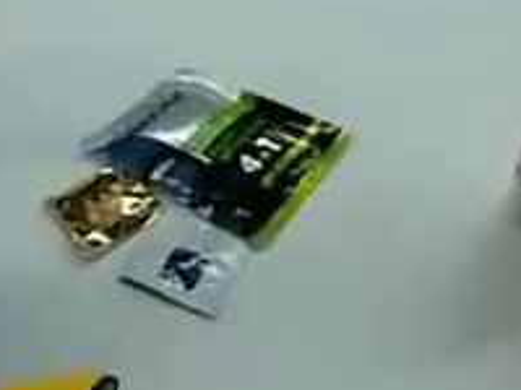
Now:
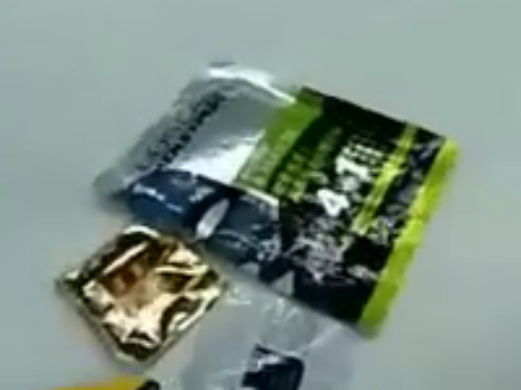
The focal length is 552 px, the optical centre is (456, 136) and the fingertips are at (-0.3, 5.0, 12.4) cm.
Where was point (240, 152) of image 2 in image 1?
[190, 128]
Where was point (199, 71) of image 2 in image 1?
[168, 76]
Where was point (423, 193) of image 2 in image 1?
[319, 163]
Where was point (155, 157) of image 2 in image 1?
[129, 128]
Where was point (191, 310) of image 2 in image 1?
[137, 223]
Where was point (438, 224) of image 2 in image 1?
[330, 184]
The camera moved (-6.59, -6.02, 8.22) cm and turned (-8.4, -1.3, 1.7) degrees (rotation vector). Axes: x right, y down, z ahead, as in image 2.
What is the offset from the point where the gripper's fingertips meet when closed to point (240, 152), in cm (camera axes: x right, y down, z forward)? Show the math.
Match in image 1: (190, 128)
Lens distortion: noticeable, but triangulation still works here
With the camera's turn undone = (190, 128) rotated by (8.4, 1.3, -1.7) degrees = (201, 55)
Disparity in y = 55 - 152 = -97 px
Pixels from centre = 55 - 136 = -81 px
Depth = (focal length · move down - pixels from centre · move ahead) / disparity = (552 · (-6.02) - (-81) · 8.22) / (-97) = (-3323.04 - (-665.82)) / (-97) = -2657.22 / (-97) = 27.4 cm
Right of the camera ≈ -11.2 cm
Down from the camera ≈ 0.8 cm
Offset = (right, down, depth) - fingertips = (-11.2, 0.8, 27.4) - (-0.3, 5.0, 12.4) = (-10.9, -4.2, 15.0) cm
Between the fingers? no
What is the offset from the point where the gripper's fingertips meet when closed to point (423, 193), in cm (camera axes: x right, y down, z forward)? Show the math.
Match in image 1: (319, 163)
Lens distortion: small
With the camera's turn undone = (319, 163) rotated by (8.4, 1.3, -1.7) degrees = (332, 86)
Disparity in y = 86 - 193 = -107 px
Pixels from centre = 86 - 136 = -50 px
Depth = (focal length · move down - pixels from centre · move ahead) / disparity = (552 · (-6.02) - (-50) · 8.22) / (-107) = (-3323.04 - (-411)) / (-107) = -2912.04 / (-107) = 27.2 cm
Right of the camera = (x - centre x) · depth / focal length = (423 - 456) · 27.2 / 552 = -1.6 cm
Down from the camera = (y - centre y) · depth / focal length = (193 - 136) · 27.2 / 552 = 2.8 cm
Offset = (right, down, depth) - fingertips = (-1.6, 2.8, 27.2) - (-0.3, 5.0, 12.4) = (-1.3, -2.2, 14.8) cm
Between the fingers? no
